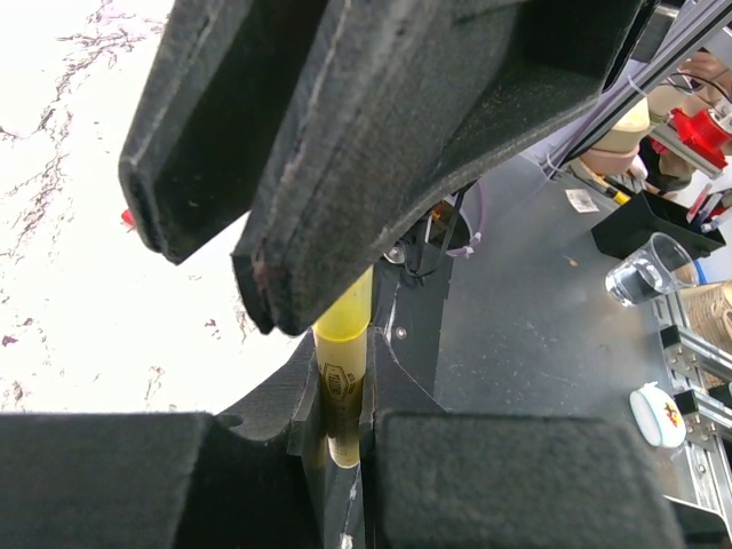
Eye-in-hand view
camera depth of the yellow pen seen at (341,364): 4 inches.
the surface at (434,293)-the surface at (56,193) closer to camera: The surface at (56,193).
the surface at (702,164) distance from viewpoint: 48 inches.
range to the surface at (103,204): 15 inches.
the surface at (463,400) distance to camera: 18 inches.
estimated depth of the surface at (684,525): 20 inches.
